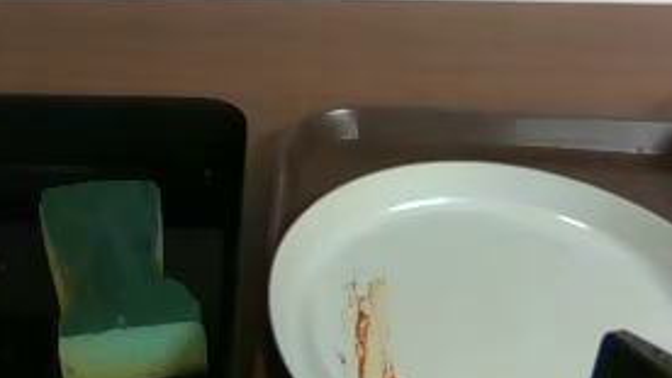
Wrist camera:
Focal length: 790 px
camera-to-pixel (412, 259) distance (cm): 36.7
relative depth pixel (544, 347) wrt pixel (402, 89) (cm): -17.0
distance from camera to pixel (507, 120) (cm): 45.5
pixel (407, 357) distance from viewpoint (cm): 32.3
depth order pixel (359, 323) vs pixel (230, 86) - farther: pixel (230, 86)
